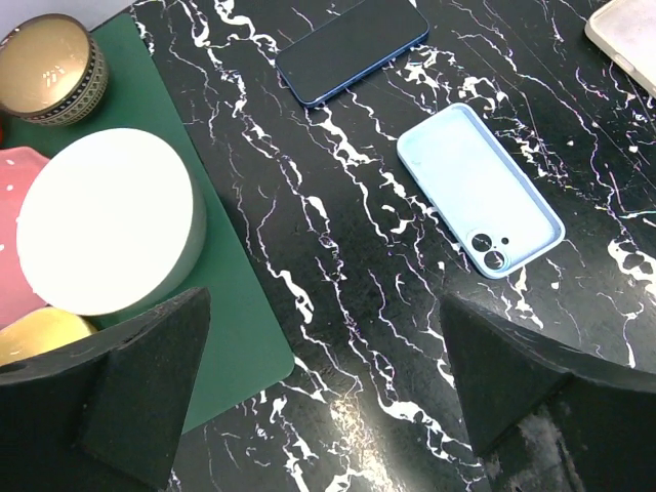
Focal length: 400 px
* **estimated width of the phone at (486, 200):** 78 mm
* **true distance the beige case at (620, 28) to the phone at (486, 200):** 203 mm
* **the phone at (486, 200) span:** 151 mm
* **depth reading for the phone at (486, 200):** 340 mm
